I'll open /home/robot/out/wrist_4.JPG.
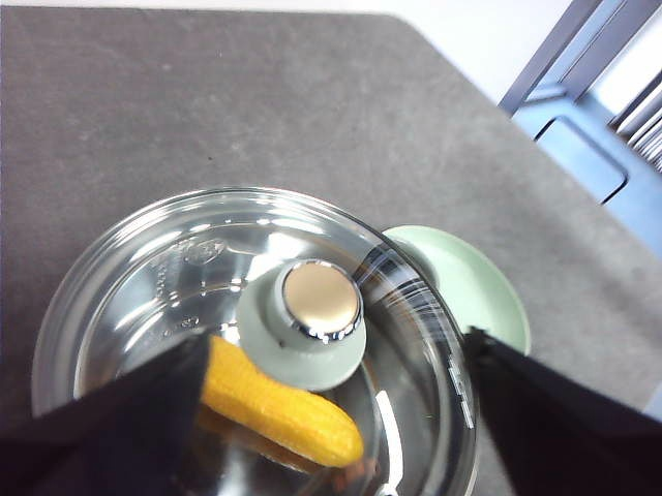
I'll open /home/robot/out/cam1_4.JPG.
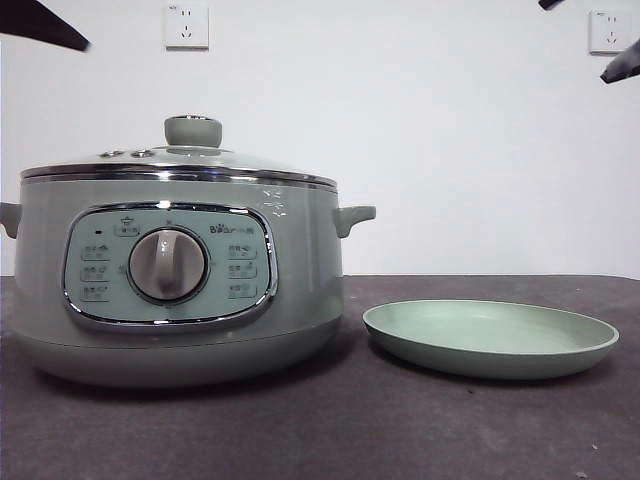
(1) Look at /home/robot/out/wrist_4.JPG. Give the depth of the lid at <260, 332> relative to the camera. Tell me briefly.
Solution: From the lens, the lid at <260, 332> is about 21.8cm away.
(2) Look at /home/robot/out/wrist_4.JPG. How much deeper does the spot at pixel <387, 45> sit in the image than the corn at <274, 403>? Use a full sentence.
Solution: The depth gap between the corn at <274, 403> and the farther spot at pixel <387, 45> is 54.5cm.
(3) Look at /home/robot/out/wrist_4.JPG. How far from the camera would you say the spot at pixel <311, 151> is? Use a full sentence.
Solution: Seen from the camera, the spot at pixel <311, 151> lies at a depth of 57.9cm.
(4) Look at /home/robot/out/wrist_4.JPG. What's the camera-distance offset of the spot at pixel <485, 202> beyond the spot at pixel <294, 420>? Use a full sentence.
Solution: The depth gap between the spot at pixel <294, 420> and the farther spot at pixel <485, 202> is 37.1cm.
